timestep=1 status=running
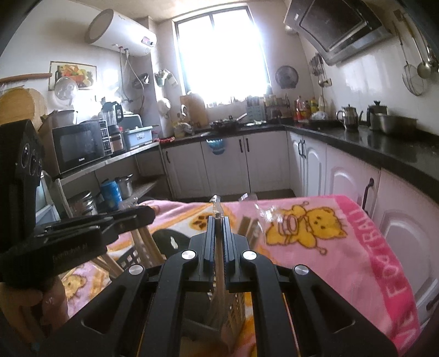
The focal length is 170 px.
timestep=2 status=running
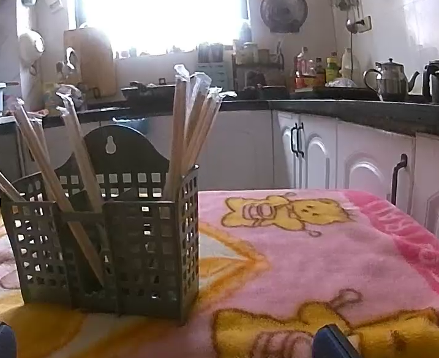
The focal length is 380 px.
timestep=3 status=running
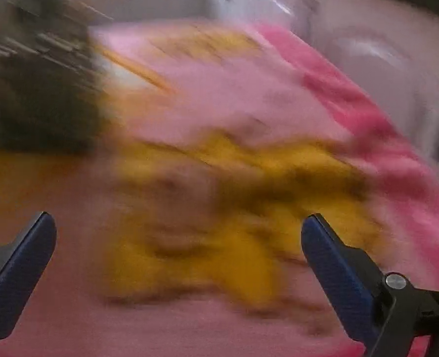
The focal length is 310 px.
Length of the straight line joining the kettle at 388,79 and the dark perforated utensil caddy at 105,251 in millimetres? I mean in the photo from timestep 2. 1101
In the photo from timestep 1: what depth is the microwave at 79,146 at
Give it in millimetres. 747
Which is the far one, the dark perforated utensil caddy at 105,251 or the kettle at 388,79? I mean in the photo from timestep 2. kettle
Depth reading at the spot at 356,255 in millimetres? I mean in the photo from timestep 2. 417
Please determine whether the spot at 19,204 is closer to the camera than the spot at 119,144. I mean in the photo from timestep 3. yes
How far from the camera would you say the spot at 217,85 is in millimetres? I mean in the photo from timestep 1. 1959
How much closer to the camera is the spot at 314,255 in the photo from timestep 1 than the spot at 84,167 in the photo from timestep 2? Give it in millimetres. 72
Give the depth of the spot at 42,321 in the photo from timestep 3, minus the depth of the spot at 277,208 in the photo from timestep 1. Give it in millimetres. -339
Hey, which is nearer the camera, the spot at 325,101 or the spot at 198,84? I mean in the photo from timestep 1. spot at 325,101
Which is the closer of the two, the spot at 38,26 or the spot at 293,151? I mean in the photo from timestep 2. spot at 293,151
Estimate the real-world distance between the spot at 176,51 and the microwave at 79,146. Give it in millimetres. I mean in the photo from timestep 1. 1927
